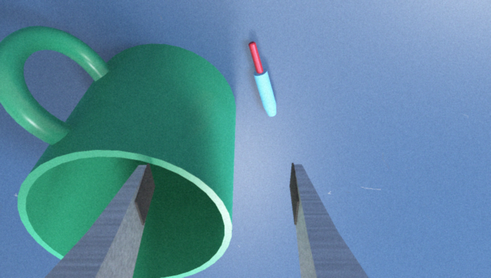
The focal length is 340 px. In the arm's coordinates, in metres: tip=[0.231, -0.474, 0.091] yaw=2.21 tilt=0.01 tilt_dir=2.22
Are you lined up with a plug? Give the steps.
Plug: pixel (263, 82)
Going straight down, the gripper lands at: (230, 57)
Error right in the picture ≈ 0.018 m
Error up in the picture ≈ -0.011 m
Picture right, in the arm's axes = (cos(yaw), sin(yaw)) = (cos(2.21), sin(2.21)) = (-0.597, 0.803)
Picture up, in the arm's axes = (-sin(yaw), cos(yaw)) = (-0.803, -0.597)
Move = error right × picture right + error up × picture up = 0.018 × (-0.597, 0.803) + (-0.011) × (-0.803, -0.597) = (-0.002, 0.021) m
Target = tip + move = (0.231, -0.474) + (-0.002, 0.021) = (0.229, -0.453) m
Distance to move = √((-0.002)² + 0.021²) = 0.021 m
Lined up (within 0.02 m)? 0.021 ≥ 0.02, so no
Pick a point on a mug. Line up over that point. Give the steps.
Mug: pixel (135, 121)
Going straight down, the gripper lands at: (230, 57)
Error right in the picture ≈ -0.033 m
Error up in the picture ≈ 0.009 m, after correcting for the viewing angle (in raw pixels, the point is below the landing spot)
Picture right, in the arm's axes = (cos(yaw), sin(yaw)) = (cos(2.21), sin(2.21)) = (-0.597, 0.803)
Picture up, in the arm's axes = (-sin(yaw), cos(yaw)) = (-0.803, -0.597)
Move = error right × picture right + error up × picture up = -0.033 × (-0.597, 0.803) + 0.009 × (-0.803, -0.597) = (0.012, -0.032) m
Target = tip + move = (0.231, -0.474) + (0.012, -0.032) = (0.243, -0.506) m
Distance to move = √(0.012² + (-0.032)²) = 0.034 m
Already lined up (within 0.02 m)? 0.034 ≥ 0.02, so no
